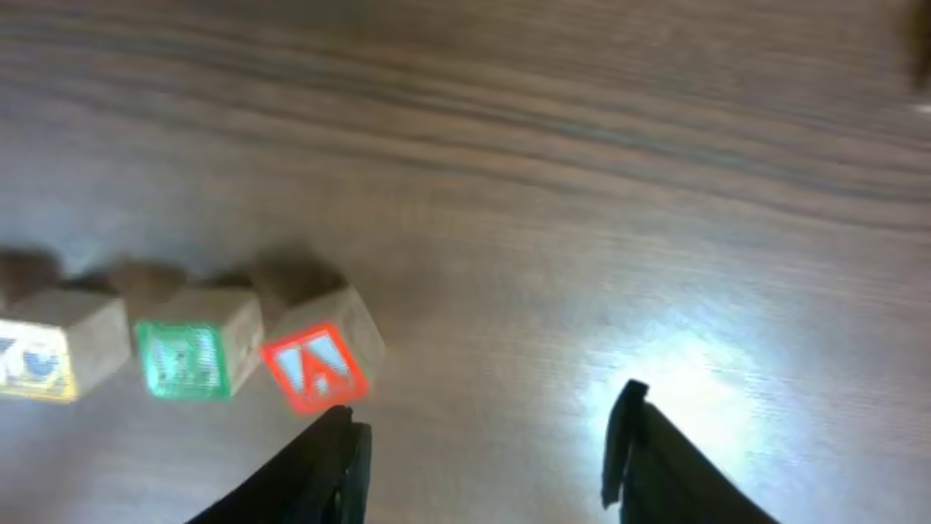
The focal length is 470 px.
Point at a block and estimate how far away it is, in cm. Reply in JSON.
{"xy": [66, 347], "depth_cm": 16.4}
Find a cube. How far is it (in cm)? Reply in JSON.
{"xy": [325, 350], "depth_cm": 16.0}
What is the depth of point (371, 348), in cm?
18.0
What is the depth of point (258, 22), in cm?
15.4
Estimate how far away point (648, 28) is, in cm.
15.1
